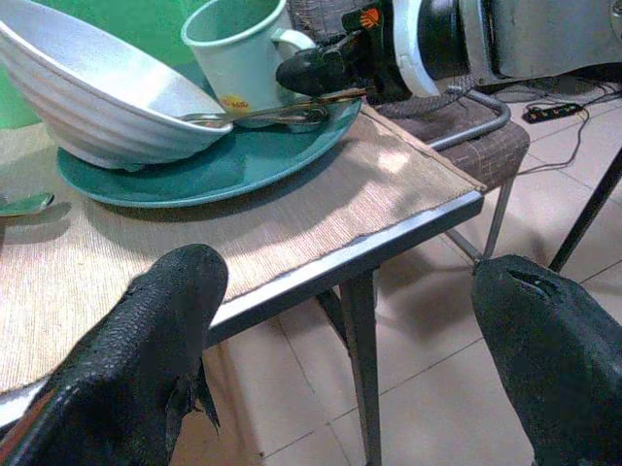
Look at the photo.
Q1. Measure the straight-line distance from the surface at (466,95) to the surface at (540,360).
A. 89 cm
B. 62 cm
A1. A

Q2. How far away does the surface at (273,78) sit from the point where this was shot?
A. 60 cm
B. 29 cm
A2. B

Q3. farther from camera: the surface at (460,420) or the surface at (66,83)?
A. the surface at (66,83)
B. the surface at (460,420)
A3. B

Q4. Quick one: depth of the surface at (466,95)?
A. 163 cm
B. 45 cm
C. 85 cm
A4. C

Q5. Find the distance between the surface at (559,318) and the camera.
A. 2 cm
B. 7 cm
C. 1 cm
D. 4 cm
A5. B

